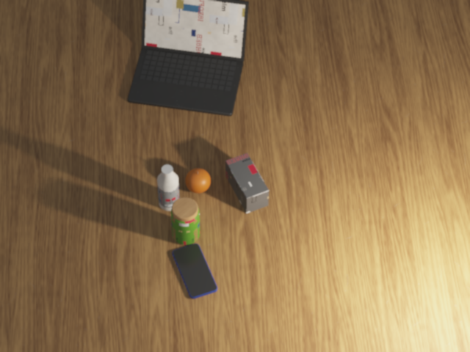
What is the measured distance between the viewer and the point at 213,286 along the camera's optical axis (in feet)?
11.37

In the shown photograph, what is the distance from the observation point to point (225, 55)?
153.68 inches

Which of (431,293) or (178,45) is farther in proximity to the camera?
(178,45)

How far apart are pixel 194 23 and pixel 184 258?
29.17 inches

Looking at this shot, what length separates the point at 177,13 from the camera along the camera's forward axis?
386.0 centimetres

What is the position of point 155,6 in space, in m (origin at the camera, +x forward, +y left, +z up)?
(3.860, 0.227, 0.485)

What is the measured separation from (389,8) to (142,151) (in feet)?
2.94

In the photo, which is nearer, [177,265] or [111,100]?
[177,265]

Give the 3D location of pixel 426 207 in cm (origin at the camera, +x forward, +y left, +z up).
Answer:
(362.1, -51.2, -8.6)

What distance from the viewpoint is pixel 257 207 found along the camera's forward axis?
360.7 centimetres

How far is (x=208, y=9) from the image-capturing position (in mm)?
3840

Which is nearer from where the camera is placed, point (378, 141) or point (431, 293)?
point (431, 293)

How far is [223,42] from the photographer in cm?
388.4

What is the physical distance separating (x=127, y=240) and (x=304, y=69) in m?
0.76

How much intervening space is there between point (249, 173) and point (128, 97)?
460 millimetres

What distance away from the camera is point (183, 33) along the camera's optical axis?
153.09 inches

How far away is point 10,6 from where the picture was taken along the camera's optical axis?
404.2cm
